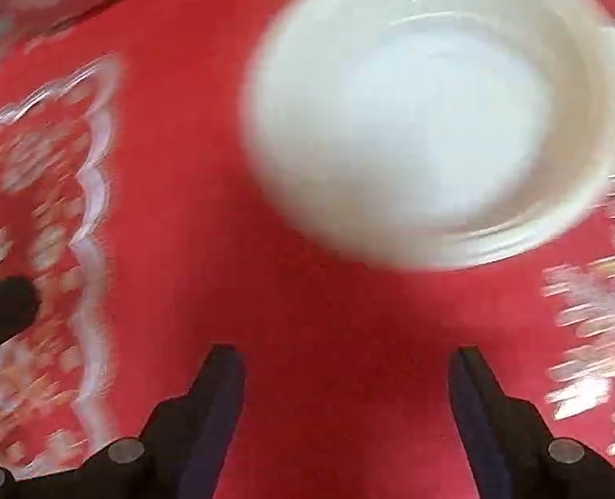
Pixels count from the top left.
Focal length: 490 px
The spot at pixel (383, 193) sits 0.209 metres from the camera.
The spot at pixel (272, 46) sits 0.194 metres from the camera.
The spot at pixel (204, 44) sits 0.277 metres from the camera.
The spot at pixel (12, 105) sits 0.332 metres from the camera.
The spot at pixel (166, 184) sits 0.251 metres from the camera.
The spot at pixel (139, 108) sits 0.277 metres from the camera.
The image puts the spot at pixel (29, 454) at a depth of 0.230 metres.
